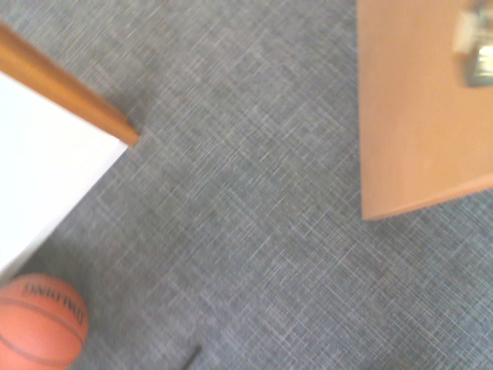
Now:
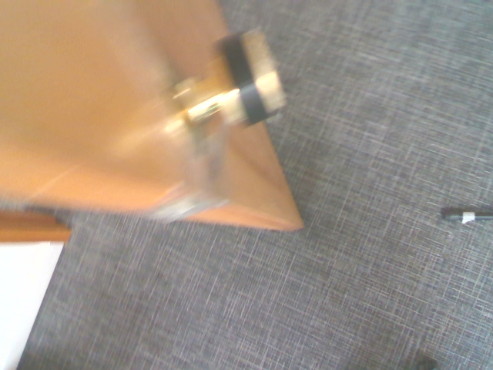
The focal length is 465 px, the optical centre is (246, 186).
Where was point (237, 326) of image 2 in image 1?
[273, 291]
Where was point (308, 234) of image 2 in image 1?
[376, 229]
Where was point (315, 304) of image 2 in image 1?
[358, 298]
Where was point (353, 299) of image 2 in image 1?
[398, 307]
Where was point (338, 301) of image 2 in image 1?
[382, 304]
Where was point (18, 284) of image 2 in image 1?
[73, 170]
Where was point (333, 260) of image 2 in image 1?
[392, 263]
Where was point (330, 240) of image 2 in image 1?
[396, 242]
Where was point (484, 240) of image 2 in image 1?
out of view
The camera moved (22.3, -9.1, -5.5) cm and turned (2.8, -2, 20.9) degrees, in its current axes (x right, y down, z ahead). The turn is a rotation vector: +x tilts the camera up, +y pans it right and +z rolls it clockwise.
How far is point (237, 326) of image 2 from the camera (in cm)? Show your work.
Same point in image 1: (273, 291)
Lens distortion: small
With the camera's turn undone = (273, 291) rotated by (-2.8, 2, -20.9) degrees = (330, 295)
Parallax in x = 330 - 237 = 93 px
Pixels from centre = 330 - 246 = 84 px
Depth = (focal length · move right - pixels from centre · move ahead) / parallax = (465 · 22.3 - 84 · (-5.5)) / 93 = (10369.5 - (-462)) / 93 = 10831.5 / 93 = 116.5 cm
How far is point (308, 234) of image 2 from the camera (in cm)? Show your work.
Same point in image 1: (376, 229)
Lens distortion: small
With the camera's turn undone = (376, 229) rotated by (-2.8, 2, -20.9) degrees = (405, 199)
Parallax in x = 405 - 308 = 97 px
Pixels from centre = 405 - 246 = 159 px
Depth = (focal length · move right - pixels from centre · move ahead) / parallax = (465 · 22.3 - 159 · (-5.5)) / 97 = (10369.5 - (-874.5)) / 97 = 11244 / 97 = 115.9 cm
